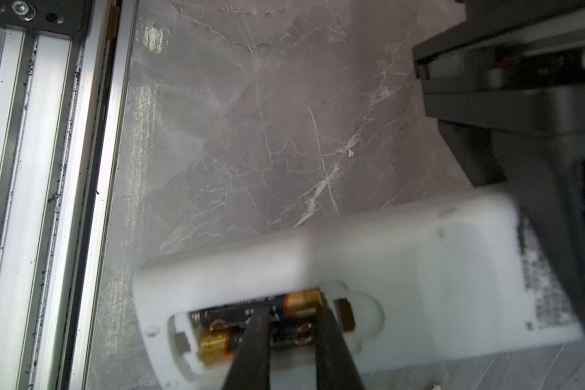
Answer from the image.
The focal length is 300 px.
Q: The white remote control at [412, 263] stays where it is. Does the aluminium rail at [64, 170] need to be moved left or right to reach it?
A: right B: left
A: A
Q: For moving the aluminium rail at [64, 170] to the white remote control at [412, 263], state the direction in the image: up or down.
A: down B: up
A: A
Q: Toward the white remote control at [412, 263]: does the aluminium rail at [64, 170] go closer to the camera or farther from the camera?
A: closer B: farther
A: A
